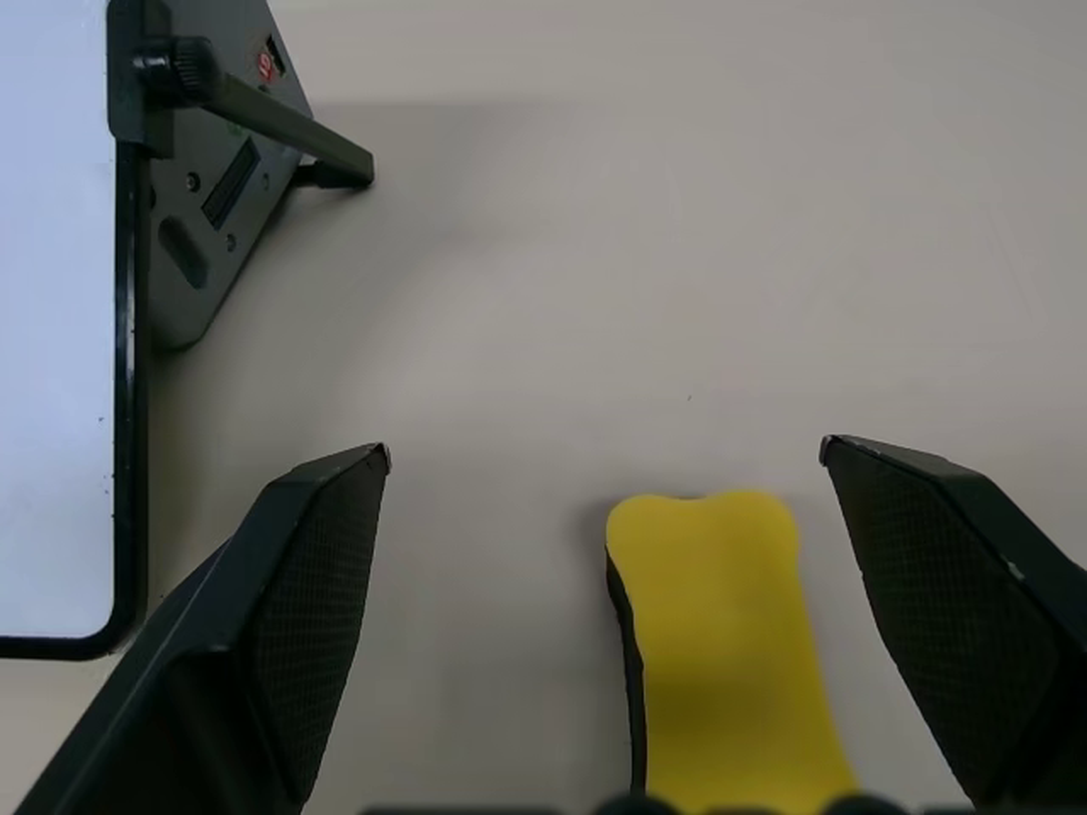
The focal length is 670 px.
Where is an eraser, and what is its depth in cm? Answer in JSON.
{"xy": [722, 637], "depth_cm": 11.7}
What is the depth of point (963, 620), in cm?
7.0
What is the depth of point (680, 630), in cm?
11.9
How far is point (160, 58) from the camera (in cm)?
13.3
